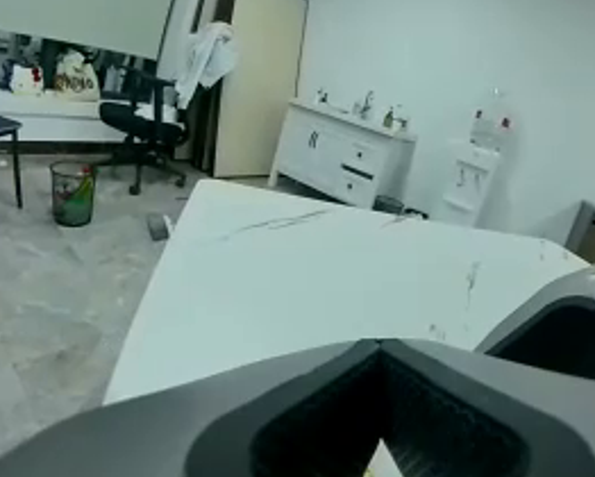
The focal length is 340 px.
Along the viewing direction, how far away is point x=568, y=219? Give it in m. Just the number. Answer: 2.09
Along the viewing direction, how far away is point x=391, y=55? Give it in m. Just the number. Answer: 2.66
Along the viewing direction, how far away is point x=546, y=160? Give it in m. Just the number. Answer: 2.10
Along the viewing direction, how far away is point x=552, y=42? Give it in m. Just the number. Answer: 1.84
